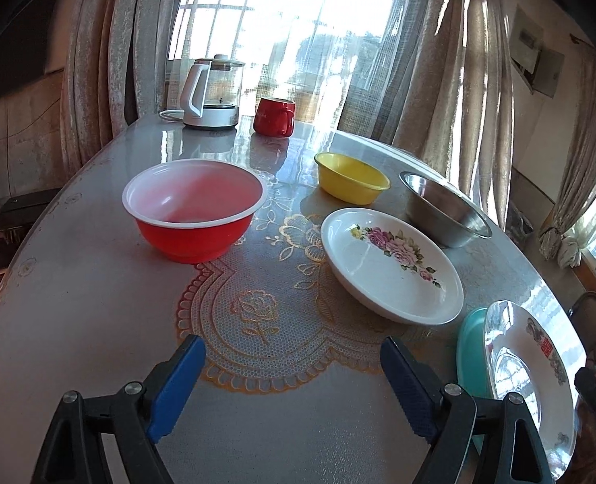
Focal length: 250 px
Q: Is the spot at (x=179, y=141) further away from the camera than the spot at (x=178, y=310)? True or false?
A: true
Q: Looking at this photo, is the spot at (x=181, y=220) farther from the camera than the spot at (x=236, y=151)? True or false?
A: false
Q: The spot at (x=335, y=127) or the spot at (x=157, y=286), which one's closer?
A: spot at (x=157, y=286)
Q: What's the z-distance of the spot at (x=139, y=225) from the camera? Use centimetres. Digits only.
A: 14.8
